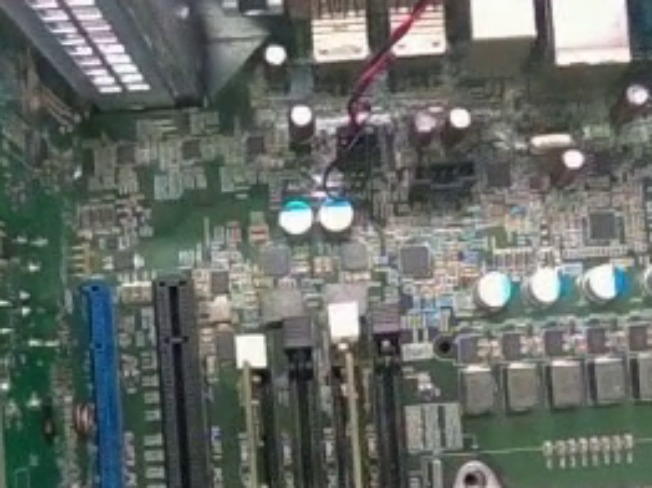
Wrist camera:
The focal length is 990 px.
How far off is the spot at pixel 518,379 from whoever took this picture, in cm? about 22.8 centimetres
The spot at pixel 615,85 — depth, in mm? about 240 millimetres
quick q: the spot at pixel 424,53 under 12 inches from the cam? yep
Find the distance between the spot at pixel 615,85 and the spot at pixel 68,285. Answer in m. about 0.136 metres
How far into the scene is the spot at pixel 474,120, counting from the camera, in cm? about 24.4 centimetres
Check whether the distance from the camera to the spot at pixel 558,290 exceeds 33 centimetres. nope
